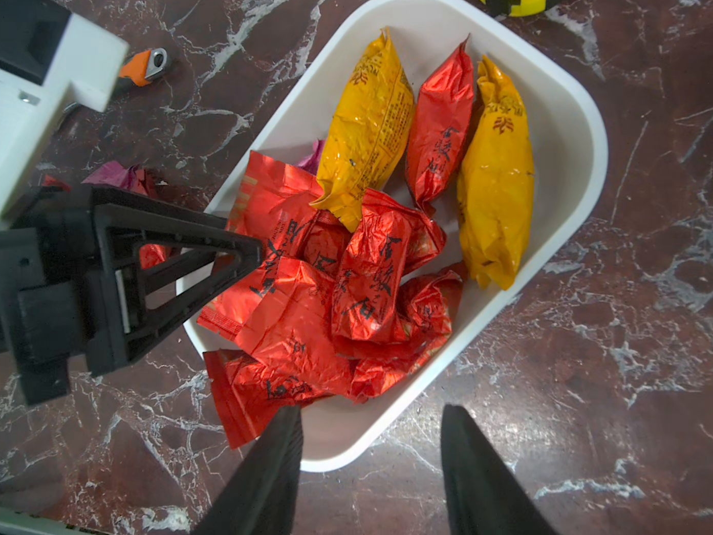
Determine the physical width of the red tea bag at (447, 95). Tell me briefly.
It's about 3.1 cm across.
